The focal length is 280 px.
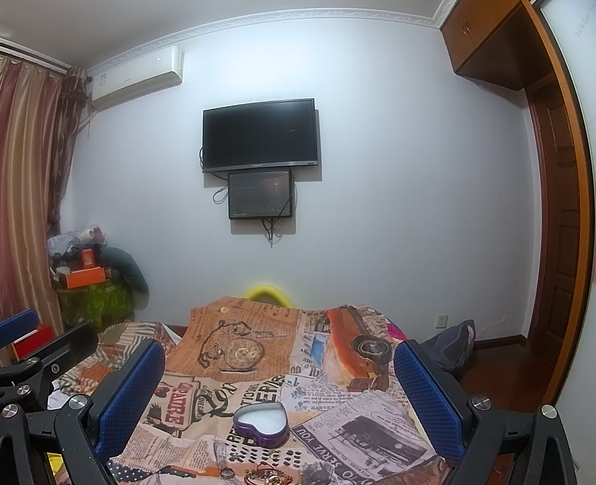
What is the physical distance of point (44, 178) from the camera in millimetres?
1449

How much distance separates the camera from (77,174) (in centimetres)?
180.9

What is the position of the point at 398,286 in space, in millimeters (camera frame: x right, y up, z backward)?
(650, -272, -1705)

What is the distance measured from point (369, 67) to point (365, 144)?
22.90 inches

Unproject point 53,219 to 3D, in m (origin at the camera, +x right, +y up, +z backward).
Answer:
(-1.950, 0.237, -1.614)

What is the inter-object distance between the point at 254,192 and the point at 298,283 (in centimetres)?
62.4

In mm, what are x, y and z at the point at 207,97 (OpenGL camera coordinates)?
(-602, 1019, -1691)

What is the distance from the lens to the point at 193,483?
25.9 cm

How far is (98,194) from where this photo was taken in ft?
5.925

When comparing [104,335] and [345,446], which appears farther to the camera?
[104,335]

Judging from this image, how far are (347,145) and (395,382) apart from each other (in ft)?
4.520

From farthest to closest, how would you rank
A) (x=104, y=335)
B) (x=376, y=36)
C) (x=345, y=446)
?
(x=376, y=36) > (x=104, y=335) > (x=345, y=446)

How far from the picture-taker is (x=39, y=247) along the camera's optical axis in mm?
1348

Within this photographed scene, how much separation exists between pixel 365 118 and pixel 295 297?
1.239 m

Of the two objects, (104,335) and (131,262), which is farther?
(131,262)

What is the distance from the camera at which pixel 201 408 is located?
493 mm

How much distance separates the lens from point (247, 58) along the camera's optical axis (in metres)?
1.645

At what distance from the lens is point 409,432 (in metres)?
0.375

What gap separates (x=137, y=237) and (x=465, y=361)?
2370mm

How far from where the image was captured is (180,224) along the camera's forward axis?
5.822 ft

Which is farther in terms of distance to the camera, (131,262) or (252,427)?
(131,262)

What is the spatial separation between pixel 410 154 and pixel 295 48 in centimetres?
106.3

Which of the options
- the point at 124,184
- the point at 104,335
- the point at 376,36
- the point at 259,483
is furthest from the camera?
the point at 124,184
